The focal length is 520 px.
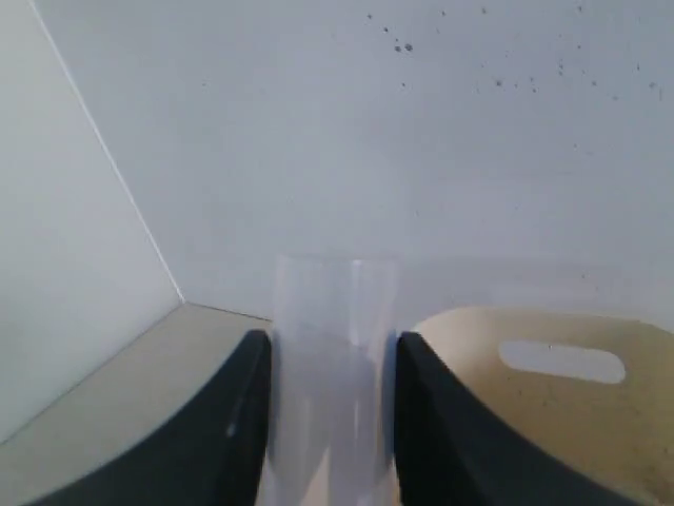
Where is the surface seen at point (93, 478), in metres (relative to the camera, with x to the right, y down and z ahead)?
(-0.029, 0.030, 0.063)

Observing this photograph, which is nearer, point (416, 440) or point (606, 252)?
point (416, 440)

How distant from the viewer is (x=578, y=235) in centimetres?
36.6

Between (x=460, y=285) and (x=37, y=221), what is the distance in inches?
19.97

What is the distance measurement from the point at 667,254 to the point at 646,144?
0.262ft

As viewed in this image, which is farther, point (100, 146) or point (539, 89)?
point (100, 146)

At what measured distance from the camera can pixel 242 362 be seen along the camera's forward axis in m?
0.10

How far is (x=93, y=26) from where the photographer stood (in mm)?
540

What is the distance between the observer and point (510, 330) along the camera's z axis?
14.27 inches

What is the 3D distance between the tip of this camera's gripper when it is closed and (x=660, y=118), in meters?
0.27

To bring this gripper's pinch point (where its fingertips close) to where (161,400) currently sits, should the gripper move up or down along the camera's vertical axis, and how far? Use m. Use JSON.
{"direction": "down", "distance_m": 0.183}

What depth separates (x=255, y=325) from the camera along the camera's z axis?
2.332 feet

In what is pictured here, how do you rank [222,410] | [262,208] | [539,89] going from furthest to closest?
[262,208] → [539,89] → [222,410]

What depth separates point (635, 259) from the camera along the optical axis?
353 millimetres

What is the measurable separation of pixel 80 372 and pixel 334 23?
0.59 m

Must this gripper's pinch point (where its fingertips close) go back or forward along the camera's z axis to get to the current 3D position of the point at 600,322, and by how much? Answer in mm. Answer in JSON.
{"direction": "forward", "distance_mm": 202}

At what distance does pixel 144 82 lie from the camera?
54.5 centimetres

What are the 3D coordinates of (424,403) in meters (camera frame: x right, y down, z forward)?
(0.015, 0.029, 0.087)

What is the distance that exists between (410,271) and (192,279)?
14.99 inches

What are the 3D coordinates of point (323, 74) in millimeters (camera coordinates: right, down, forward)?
(-9, -120, 408)

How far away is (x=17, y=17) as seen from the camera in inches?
22.72

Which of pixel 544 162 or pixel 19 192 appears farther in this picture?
pixel 19 192

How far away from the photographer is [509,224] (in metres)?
0.39

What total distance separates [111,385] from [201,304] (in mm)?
161

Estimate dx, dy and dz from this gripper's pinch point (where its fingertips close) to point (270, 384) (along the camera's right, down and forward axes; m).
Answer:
(-0.013, 0.000, -0.015)

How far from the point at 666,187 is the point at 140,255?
2.104ft

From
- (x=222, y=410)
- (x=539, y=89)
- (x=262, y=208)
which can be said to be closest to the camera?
(x=222, y=410)
